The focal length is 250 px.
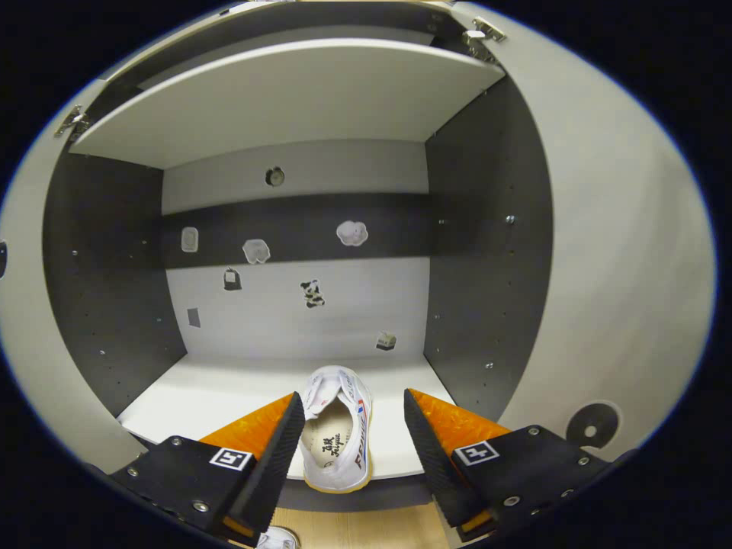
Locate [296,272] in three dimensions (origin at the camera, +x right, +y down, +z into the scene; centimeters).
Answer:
(-11.4, -0.4, 38.8)

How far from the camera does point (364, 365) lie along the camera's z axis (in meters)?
0.412

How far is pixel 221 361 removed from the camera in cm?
39.1

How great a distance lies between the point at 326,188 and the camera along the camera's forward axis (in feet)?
1.192

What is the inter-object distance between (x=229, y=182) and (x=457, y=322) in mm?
433

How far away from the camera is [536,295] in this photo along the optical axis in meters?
0.152

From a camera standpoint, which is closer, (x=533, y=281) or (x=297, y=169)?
(x=533, y=281)

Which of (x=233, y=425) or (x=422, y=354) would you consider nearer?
(x=233, y=425)

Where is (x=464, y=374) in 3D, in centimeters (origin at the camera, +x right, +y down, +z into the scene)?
(12.9, 14.2, 27.1)

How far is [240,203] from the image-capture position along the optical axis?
35.2cm

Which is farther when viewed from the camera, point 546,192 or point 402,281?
point 402,281

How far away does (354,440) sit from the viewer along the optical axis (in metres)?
0.174

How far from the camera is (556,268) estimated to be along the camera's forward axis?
0.400 feet

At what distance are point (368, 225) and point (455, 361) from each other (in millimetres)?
267

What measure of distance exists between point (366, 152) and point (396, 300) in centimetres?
28.9

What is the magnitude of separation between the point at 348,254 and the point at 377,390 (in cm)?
24.9

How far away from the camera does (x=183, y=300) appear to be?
14.66 inches

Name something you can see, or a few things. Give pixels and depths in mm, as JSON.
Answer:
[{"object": "back panel", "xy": [316, 320], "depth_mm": 410}]
